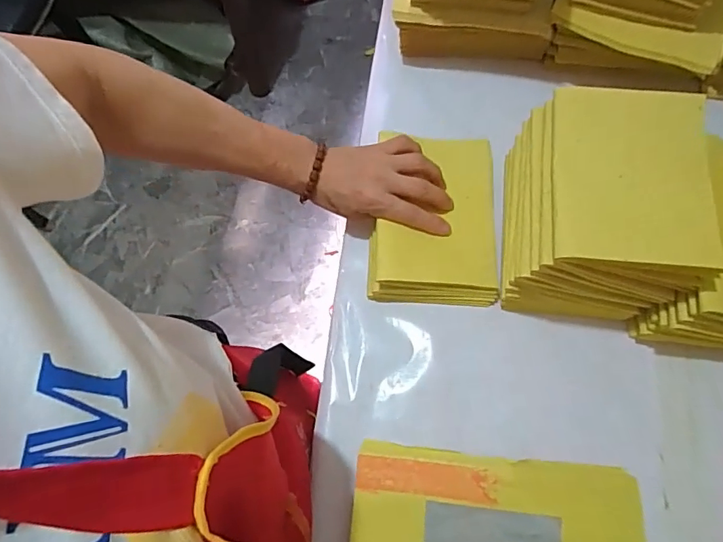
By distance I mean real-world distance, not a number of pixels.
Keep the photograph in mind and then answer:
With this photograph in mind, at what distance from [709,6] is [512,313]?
333 mm

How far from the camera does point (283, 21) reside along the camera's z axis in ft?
6.052

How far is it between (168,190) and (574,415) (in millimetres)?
1432

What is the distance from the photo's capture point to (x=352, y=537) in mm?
370

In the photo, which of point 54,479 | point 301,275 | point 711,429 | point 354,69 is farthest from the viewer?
point 354,69

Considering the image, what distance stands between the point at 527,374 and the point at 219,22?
1513 millimetres

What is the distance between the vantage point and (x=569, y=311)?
442 millimetres

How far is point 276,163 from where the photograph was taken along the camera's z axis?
1.371 feet

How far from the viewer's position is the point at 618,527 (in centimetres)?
36.6

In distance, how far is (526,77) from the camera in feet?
1.798

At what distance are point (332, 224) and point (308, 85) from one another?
57.2 cm

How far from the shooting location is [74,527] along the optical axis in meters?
0.146

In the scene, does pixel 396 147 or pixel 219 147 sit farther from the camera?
pixel 396 147

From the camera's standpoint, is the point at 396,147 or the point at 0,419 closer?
the point at 0,419

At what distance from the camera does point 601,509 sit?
1.207ft

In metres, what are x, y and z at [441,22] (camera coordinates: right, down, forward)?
(0.082, -0.254, 0.494)

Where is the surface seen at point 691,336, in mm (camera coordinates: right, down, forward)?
(282, 56, 407)

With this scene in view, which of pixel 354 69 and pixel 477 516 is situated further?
pixel 354 69

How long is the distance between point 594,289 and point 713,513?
0.212 m

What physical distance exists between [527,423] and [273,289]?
3.536 feet

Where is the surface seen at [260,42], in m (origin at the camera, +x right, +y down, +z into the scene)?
(-0.394, -0.886, 1.877)

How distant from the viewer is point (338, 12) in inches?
72.88

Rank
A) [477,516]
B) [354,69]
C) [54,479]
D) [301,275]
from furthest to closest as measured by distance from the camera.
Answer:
1. [354,69]
2. [301,275]
3. [477,516]
4. [54,479]
